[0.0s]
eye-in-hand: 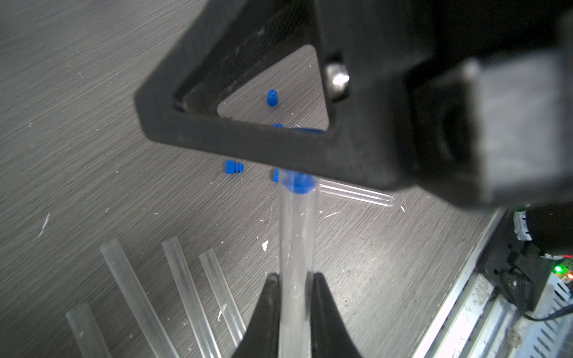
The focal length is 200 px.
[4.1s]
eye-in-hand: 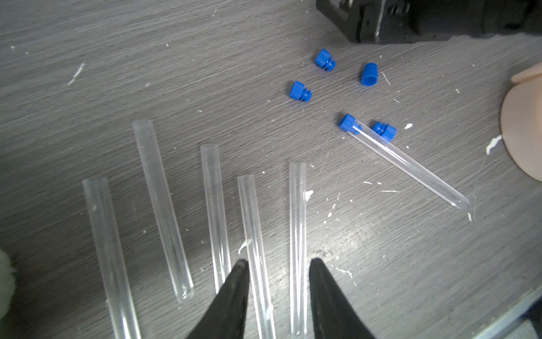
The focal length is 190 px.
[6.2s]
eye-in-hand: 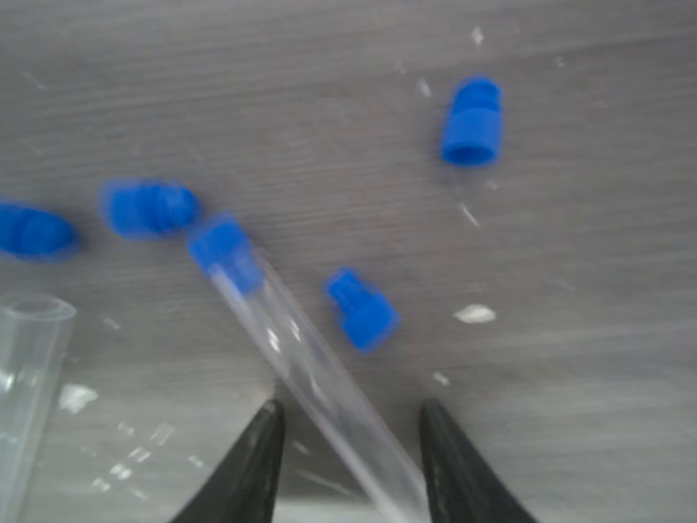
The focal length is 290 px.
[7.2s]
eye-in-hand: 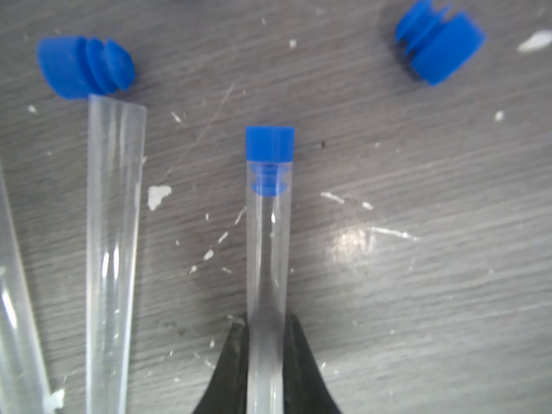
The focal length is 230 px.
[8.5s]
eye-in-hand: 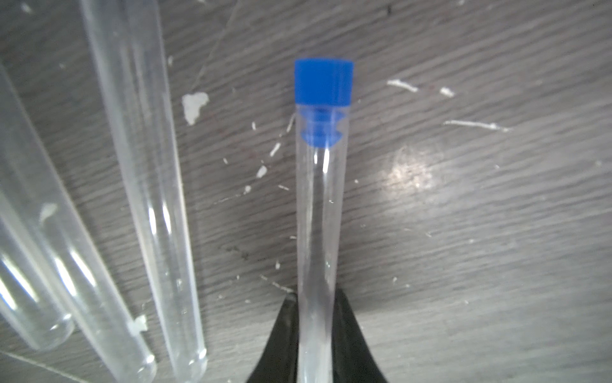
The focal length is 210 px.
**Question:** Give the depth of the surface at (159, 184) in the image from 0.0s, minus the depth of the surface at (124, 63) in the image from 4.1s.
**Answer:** 6.2 centimetres

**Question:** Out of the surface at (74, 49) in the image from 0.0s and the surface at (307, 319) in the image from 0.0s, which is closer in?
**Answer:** the surface at (307, 319) in the image from 0.0s

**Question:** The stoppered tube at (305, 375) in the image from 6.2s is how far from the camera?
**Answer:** 9.6 centimetres

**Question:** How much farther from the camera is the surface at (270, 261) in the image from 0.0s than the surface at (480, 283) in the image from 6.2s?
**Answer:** 13.7 centimetres

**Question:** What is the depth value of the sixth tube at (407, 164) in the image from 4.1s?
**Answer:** 20.6 centimetres

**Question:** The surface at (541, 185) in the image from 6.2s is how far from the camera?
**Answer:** 9.2 centimetres

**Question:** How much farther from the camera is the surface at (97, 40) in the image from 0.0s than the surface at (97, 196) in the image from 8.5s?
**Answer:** 21.4 centimetres

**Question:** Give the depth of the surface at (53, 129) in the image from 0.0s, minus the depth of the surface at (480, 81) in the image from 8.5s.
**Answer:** 18.7 centimetres

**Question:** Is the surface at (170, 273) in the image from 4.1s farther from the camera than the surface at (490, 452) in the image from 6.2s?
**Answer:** yes

